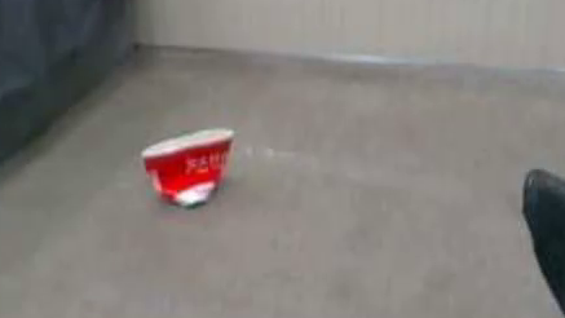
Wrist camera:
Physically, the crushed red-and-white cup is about 13.2 cm in length.
